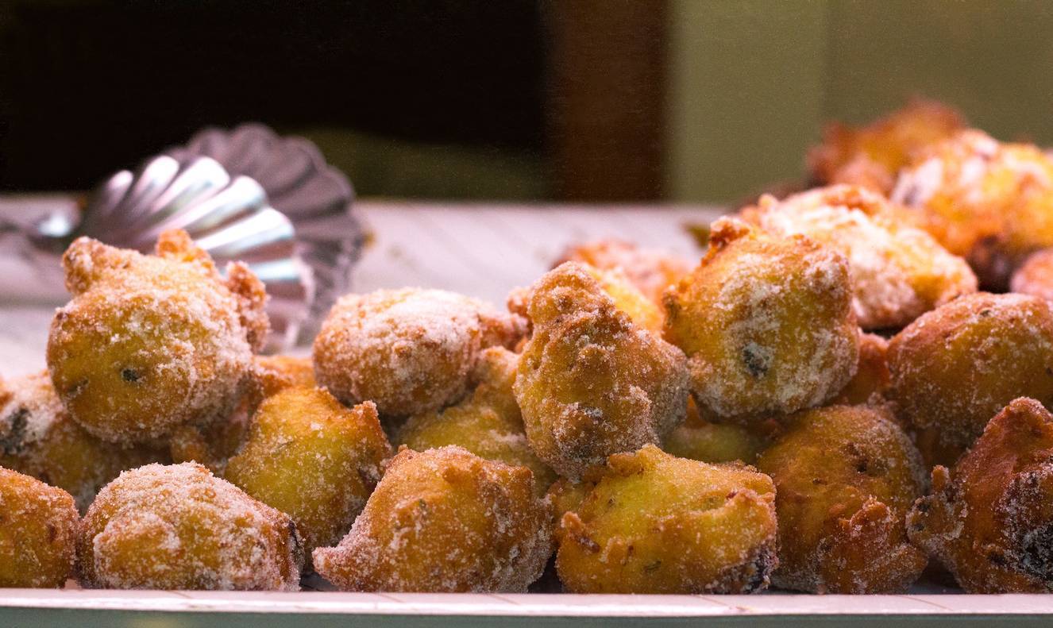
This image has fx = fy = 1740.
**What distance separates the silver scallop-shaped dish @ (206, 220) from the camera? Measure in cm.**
64.5

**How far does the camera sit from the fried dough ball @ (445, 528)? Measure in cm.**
42.3

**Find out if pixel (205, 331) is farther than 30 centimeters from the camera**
Yep.

